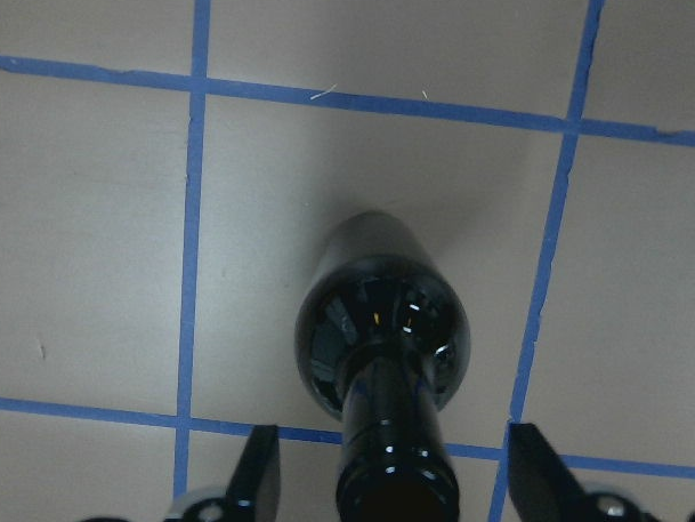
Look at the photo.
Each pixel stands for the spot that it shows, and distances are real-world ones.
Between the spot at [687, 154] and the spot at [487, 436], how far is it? 23.6 cm.
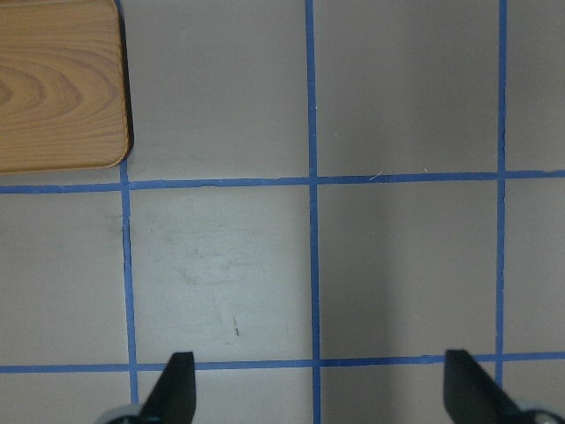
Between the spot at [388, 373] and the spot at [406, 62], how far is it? 40.1 cm.
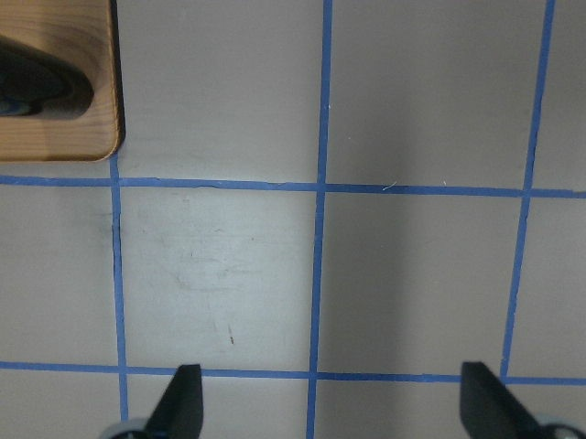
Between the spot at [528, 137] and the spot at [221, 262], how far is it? 38.6 cm.
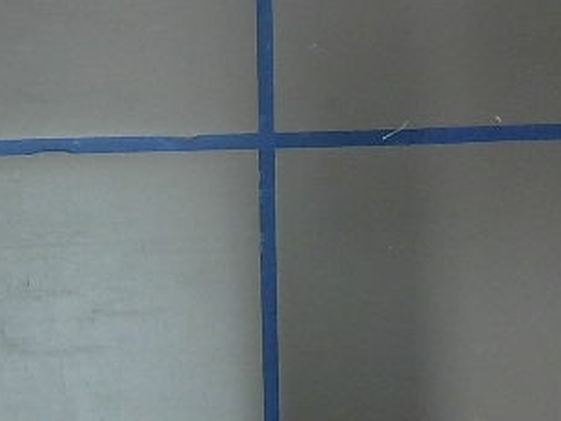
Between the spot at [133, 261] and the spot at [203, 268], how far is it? 4.4 cm.
